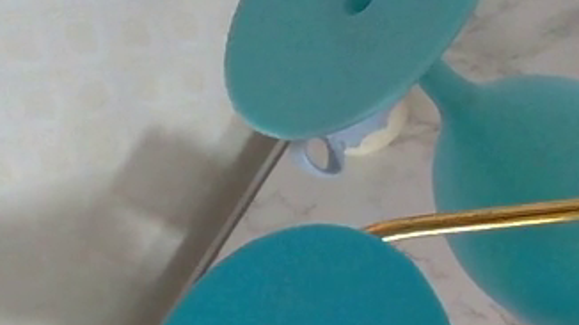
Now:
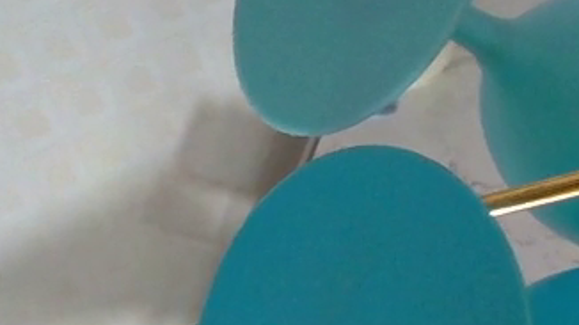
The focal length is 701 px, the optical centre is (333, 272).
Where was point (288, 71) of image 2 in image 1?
[274, 81]
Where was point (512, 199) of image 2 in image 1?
[462, 218]
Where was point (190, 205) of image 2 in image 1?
[121, 227]
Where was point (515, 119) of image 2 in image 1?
[463, 173]
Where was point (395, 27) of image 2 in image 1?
[381, 56]
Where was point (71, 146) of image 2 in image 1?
[12, 145]
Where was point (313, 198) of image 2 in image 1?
moved
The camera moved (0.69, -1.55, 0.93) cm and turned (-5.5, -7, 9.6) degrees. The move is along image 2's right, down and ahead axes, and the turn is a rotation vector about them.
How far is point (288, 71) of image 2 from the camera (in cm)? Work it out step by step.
In image 1: (274, 81)
Lens distortion: small
Corrected for the turn = (274, 81) rotated by (5.5, 7, -9.6) degrees = (321, 14)
Parallax in y = 14 - 71 = -57 px
Pixels from centre = 14 - 272 = -258 px
Depth = (focal length * move down - pixels from centre * move ahead) / parallax = (701 * (-1.55) - (-258) * 0.93) / (-57) = (-1086.55 - (-239.94)) / (-57) = -846.61 / (-57) = 14.9 cm
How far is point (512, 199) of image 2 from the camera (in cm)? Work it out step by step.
In image 1: (462, 218)
Lens distortion: small
Corrected for the turn = (462, 218) rotated by (5.5, 7, -9.6) degrees = (538, 118)
Parallax in y = 118 - 199 = -81 px
Pixels from centre = 118 - 272 = -154 px
Depth = (focal length * move down - pixels from centre * move ahead) / parallax = (701 * (-1.55) - (-154) * 0.93) / (-81) = (-1086.55 - (-143.22)) / (-81) = -943.33 / (-81) = 11.6 cm
